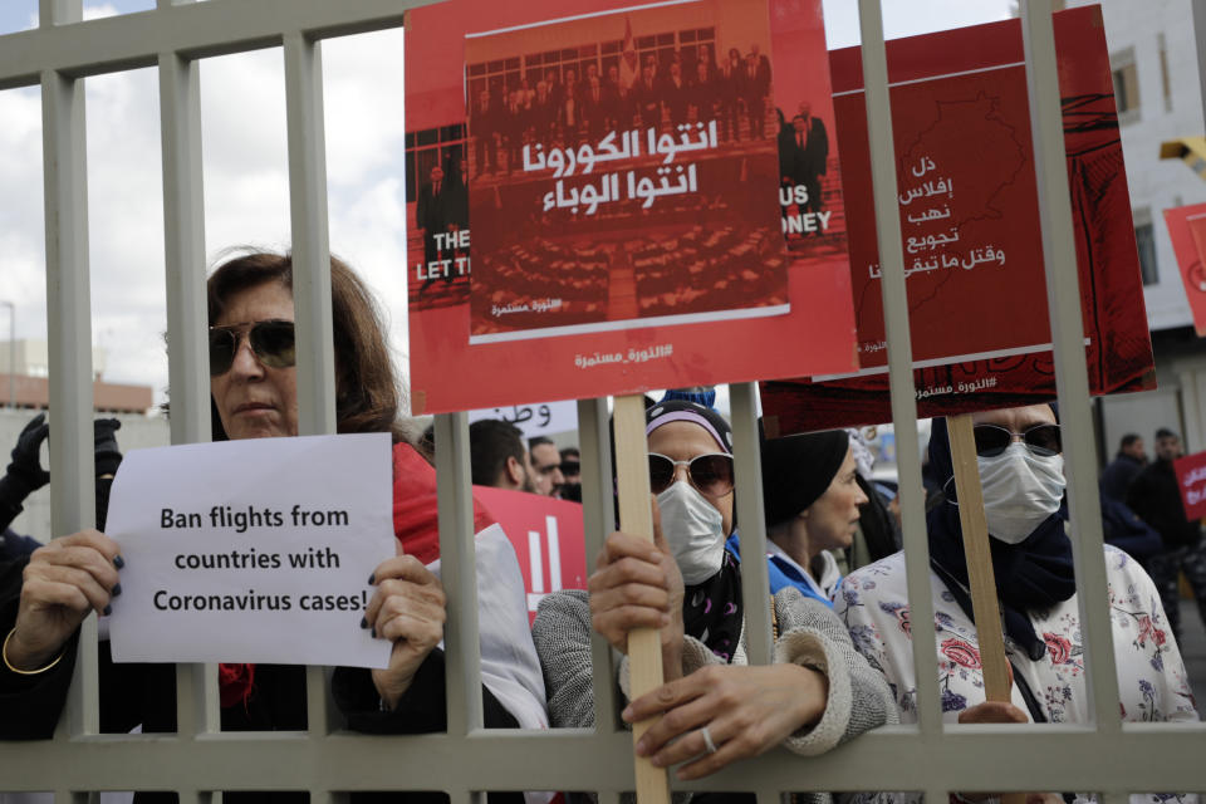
object width the white paper on fence at [253, 547]	0.27 meters
the white paper on fence at [253, 547] distance from lens	1.55 meters
distance camera to the black glove at [106, 464]	2.70 meters
